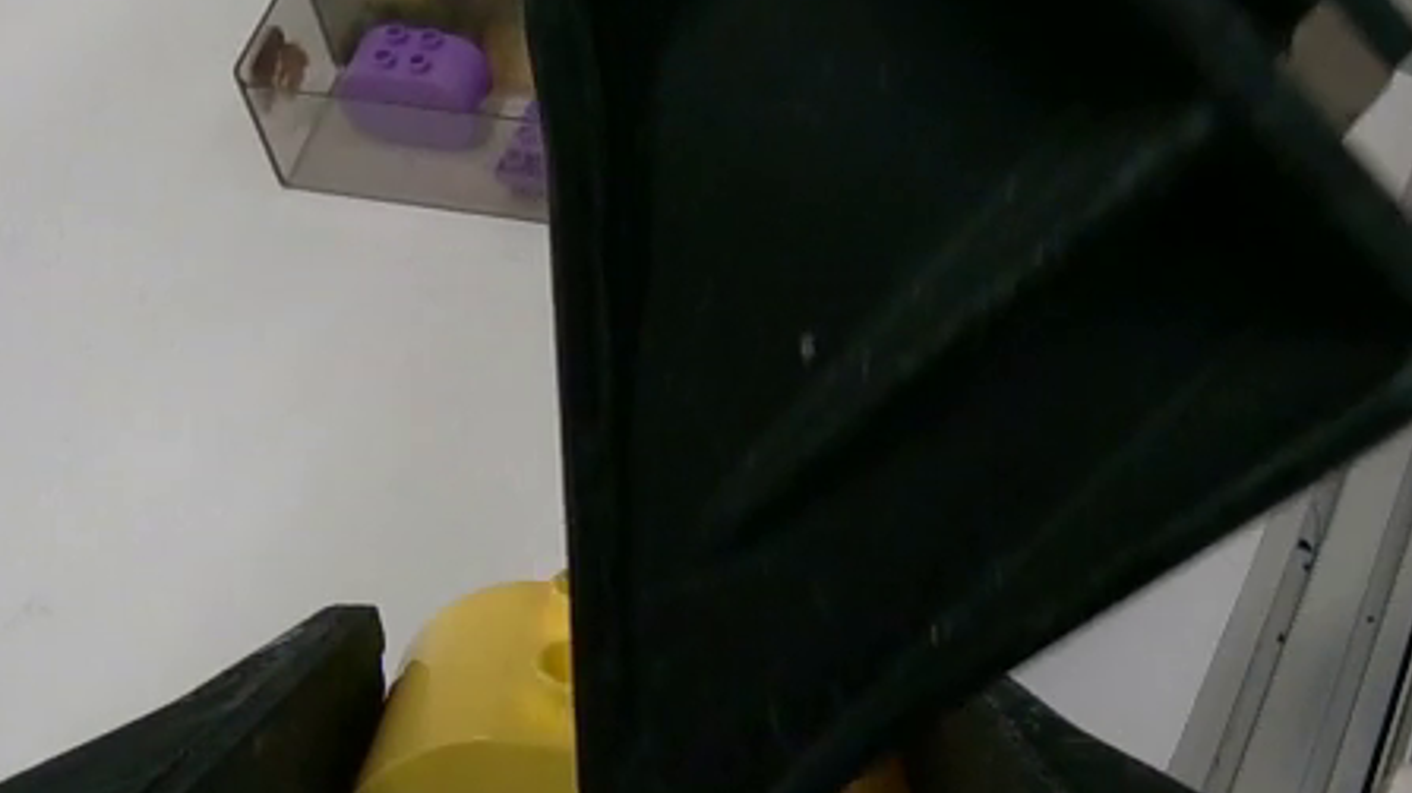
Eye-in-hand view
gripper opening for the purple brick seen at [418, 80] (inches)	2.5
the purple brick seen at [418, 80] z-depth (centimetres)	54.1
